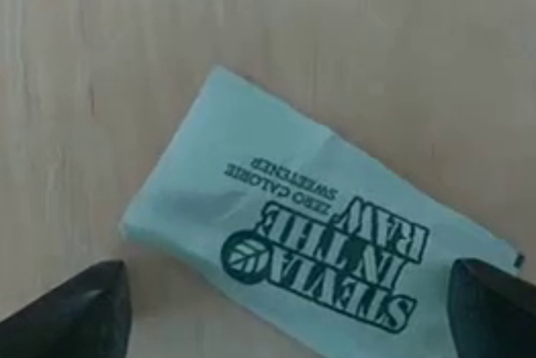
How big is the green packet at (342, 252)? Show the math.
True size ~ 5.3 cm
Edge pixels: (168, 146), (447, 317)
Size in pixels = sqrt((447 - 168)**2 + (317 - 146)**2) = 327 px
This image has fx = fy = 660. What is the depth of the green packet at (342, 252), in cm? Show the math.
Depth = focal length * true size / size in pixels = 660 * 5.3 / 327 = 10.7 cm
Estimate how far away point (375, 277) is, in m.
0.106
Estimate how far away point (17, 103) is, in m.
0.099
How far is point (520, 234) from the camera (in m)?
0.108
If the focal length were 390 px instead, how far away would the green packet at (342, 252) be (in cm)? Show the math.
Depth = focal length * true size / size in pixels = 390 * 5.3 / 327 = 6.3 cm
